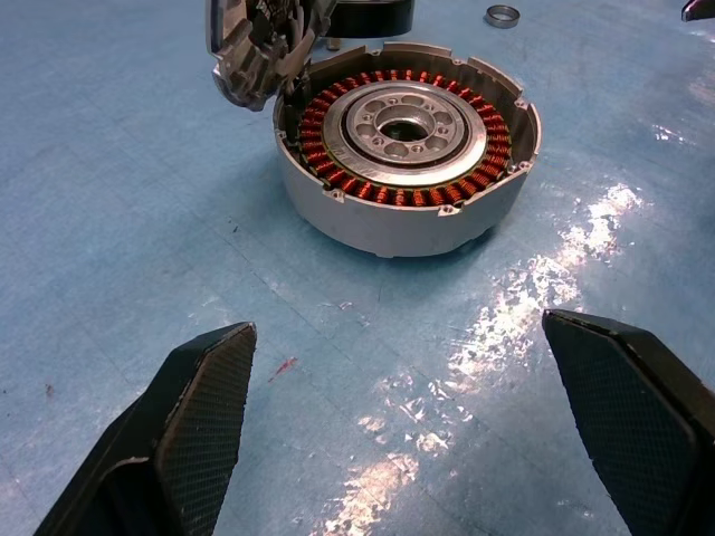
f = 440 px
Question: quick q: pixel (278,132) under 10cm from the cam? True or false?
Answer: False.

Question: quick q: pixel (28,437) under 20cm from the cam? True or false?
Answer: True.

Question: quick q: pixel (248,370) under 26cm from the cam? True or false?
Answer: True.

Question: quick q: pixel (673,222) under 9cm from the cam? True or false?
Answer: False.

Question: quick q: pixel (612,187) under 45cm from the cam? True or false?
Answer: True.

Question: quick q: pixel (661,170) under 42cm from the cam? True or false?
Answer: True.

